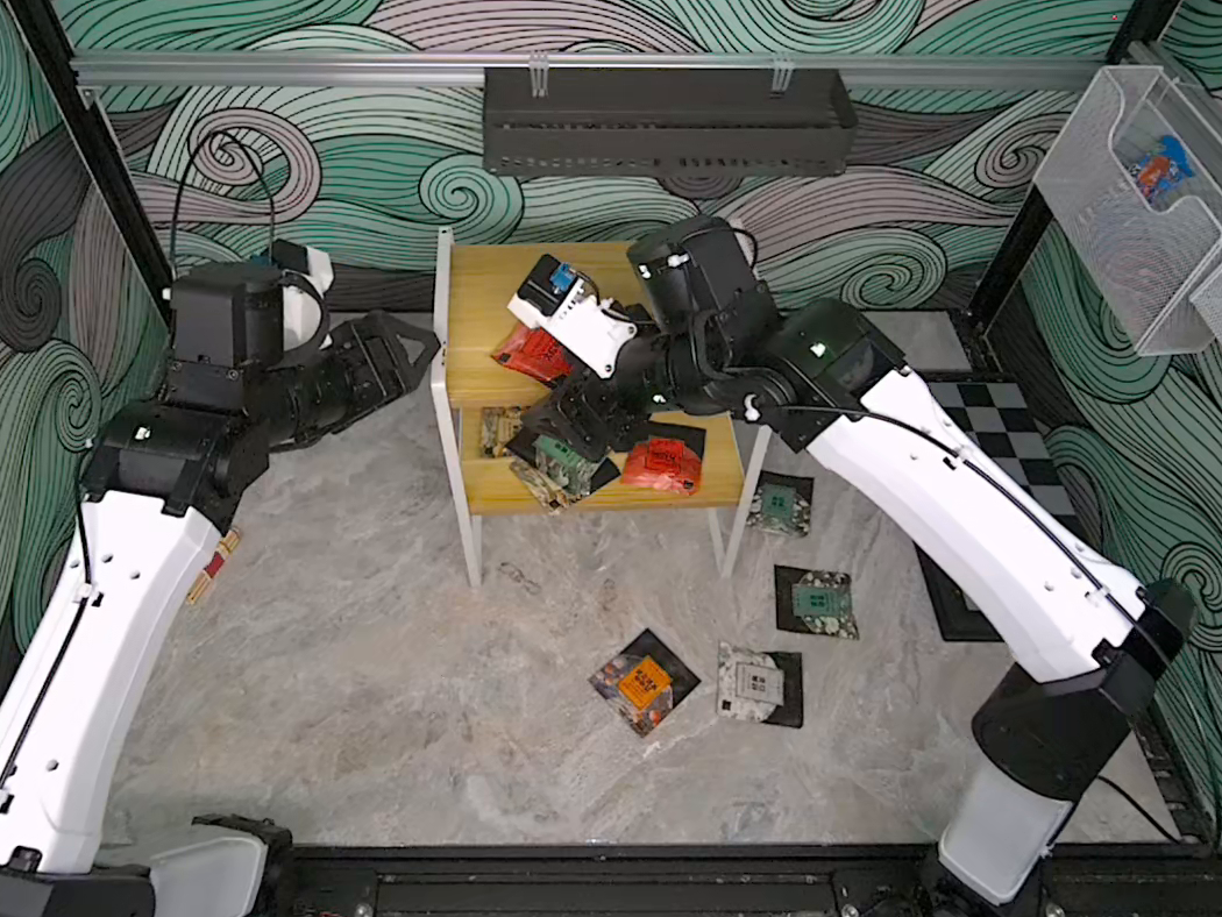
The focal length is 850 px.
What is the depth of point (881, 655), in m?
0.914
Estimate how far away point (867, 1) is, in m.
0.932
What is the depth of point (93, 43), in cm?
96.5
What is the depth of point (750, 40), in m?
0.967
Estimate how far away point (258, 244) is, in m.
1.183
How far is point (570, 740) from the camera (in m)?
0.854
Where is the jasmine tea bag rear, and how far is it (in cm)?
(807, 599), 94.7 cm
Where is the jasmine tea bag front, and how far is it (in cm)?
(781, 503), 102.2 cm
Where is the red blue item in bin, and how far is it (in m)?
(1173, 166), 0.843 m
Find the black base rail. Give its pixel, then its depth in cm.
(689, 909), 76.6 cm
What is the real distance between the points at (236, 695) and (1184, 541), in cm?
100.9
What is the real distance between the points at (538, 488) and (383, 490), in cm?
28.3
